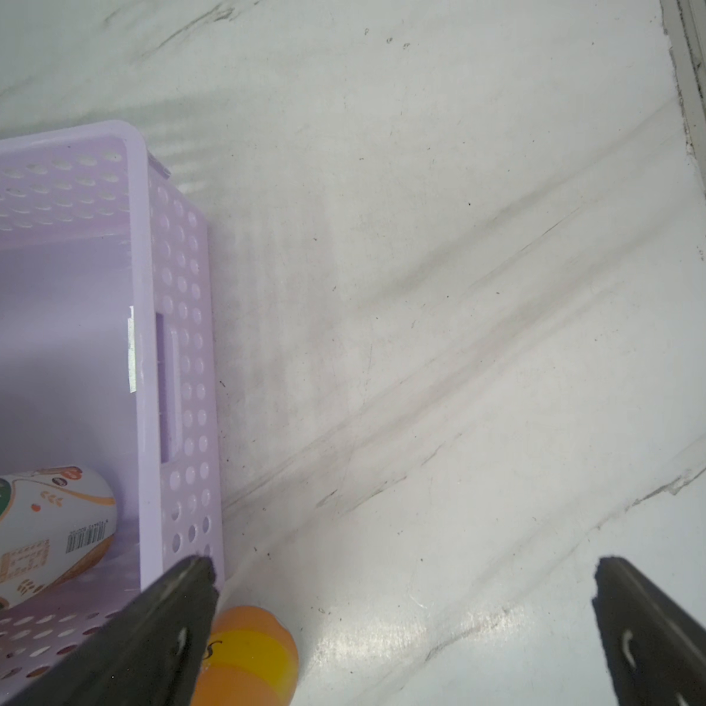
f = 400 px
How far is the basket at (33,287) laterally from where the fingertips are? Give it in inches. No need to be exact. 10 in left
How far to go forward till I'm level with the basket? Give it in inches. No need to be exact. around 8 in
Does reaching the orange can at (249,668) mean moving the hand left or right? left
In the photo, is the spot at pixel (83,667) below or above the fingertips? below
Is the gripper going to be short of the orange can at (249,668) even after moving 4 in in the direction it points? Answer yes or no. no
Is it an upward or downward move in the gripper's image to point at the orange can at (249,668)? down
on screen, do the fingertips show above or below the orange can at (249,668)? above
